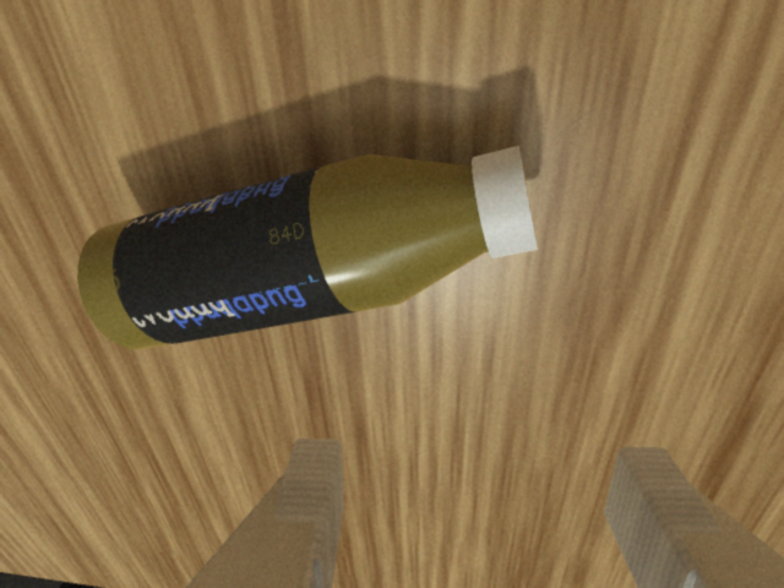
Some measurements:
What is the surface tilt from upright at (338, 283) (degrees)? 84 degrees
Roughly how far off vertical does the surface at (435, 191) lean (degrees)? 36 degrees
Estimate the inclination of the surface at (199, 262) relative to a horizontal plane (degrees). 31 degrees
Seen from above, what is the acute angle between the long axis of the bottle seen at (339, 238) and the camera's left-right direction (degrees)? 18 degrees
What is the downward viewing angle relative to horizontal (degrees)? 54 degrees
